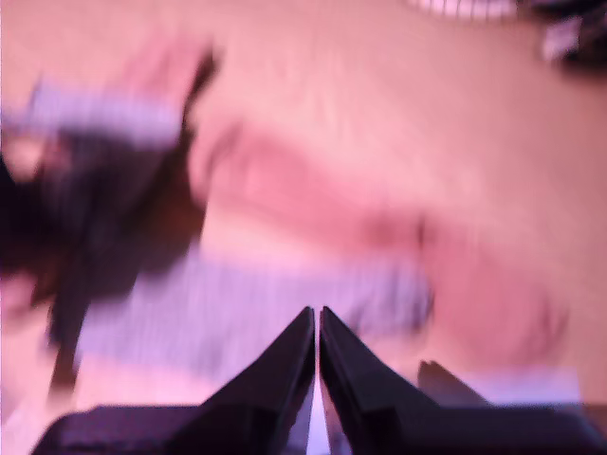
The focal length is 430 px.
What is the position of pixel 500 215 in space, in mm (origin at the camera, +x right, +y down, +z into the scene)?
(123, -9, 278)

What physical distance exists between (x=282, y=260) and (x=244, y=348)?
0.06 meters

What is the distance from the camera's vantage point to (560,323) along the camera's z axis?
24.5 centimetres

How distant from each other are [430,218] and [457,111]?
93 mm

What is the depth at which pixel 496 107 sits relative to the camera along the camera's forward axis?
1.037ft

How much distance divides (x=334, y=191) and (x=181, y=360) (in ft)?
0.48

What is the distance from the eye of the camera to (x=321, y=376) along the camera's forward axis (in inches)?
4.60

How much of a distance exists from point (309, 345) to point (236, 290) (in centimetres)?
17.8

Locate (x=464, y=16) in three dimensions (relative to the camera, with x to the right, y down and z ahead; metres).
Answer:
(0.126, -0.175, 0.353)

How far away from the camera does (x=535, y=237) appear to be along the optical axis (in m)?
0.27

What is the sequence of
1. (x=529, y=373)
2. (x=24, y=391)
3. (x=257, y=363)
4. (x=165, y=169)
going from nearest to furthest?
(x=257, y=363)
(x=529, y=373)
(x=24, y=391)
(x=165, y=169)

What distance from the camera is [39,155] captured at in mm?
349

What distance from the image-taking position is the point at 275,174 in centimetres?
31.5

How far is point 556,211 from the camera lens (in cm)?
27.5

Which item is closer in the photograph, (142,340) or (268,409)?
(268,409)

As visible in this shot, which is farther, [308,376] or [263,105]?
[263,105]

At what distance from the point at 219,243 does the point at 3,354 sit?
0.509ft

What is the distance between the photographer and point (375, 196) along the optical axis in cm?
29.7

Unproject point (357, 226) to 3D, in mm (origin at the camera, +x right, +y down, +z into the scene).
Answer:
(32, -3, 287)

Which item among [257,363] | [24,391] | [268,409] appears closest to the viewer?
[268,409]

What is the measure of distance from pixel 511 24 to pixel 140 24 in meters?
0.33

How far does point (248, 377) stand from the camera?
0.289 feet

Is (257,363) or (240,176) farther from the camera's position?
(240,176)
